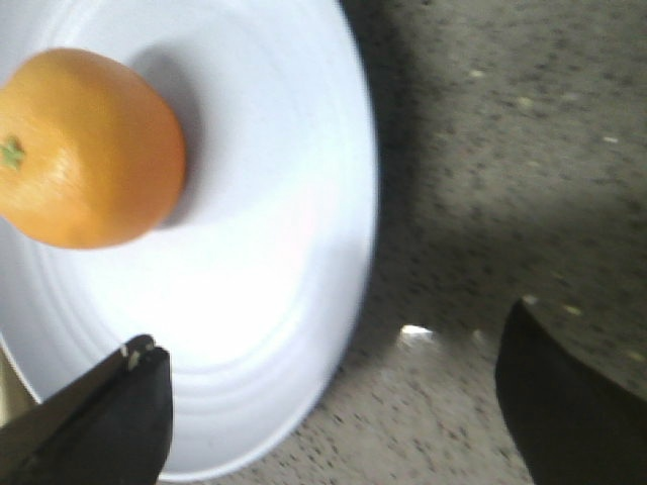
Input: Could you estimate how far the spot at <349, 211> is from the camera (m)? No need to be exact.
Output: Roughly 0.16 metres
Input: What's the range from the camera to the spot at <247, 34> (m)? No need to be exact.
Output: Roughly 0.19 metres
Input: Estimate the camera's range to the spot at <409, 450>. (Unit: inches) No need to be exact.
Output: Roughly 7 inches
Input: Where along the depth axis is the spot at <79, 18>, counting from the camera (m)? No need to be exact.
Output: Roughly 0.23 metres
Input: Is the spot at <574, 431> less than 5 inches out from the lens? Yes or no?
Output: Yes
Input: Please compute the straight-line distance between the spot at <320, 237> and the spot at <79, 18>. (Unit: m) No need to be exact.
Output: Roughly 0.16 metres
